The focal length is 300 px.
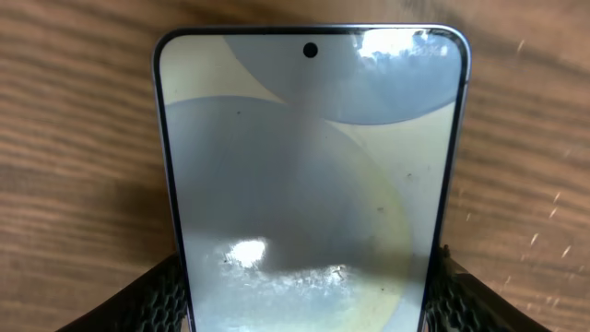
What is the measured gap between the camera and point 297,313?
0.090 metres

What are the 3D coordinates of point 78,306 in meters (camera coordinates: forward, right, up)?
(0.103, -0.076, -0.049)

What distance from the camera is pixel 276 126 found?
7.0 cm

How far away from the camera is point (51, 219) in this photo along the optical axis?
0.304 feet

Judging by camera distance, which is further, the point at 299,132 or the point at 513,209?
the point at 513,209

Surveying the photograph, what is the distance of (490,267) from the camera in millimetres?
99

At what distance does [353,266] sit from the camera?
8.3cm

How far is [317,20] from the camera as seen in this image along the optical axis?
0.247 ft

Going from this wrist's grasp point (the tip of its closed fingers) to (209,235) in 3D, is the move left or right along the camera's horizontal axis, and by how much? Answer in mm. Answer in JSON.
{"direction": "left", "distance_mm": 22}

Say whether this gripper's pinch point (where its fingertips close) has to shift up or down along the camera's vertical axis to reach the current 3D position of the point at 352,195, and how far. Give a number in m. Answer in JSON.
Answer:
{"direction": "up", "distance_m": 0.027}

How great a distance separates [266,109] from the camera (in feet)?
0.224

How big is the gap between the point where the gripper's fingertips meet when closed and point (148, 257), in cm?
4.7

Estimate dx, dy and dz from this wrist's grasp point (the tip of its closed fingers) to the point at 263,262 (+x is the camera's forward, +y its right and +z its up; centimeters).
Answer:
(-1.2, -0.8, 0.7)

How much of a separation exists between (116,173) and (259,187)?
1.81 inches

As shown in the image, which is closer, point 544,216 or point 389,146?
point 389,146

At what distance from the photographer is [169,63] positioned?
66mm

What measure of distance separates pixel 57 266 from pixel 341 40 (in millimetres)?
112

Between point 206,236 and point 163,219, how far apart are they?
0.071 ft

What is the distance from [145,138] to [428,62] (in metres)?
0.076

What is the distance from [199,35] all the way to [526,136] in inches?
3.62

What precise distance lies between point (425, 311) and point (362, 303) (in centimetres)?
1.9

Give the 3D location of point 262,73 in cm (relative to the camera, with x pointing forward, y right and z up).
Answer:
(6.6, -0.7, 2.0)

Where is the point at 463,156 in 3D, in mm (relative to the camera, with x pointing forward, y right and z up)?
(87, 49, 3)

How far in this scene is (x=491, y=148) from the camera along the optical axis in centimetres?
8.6
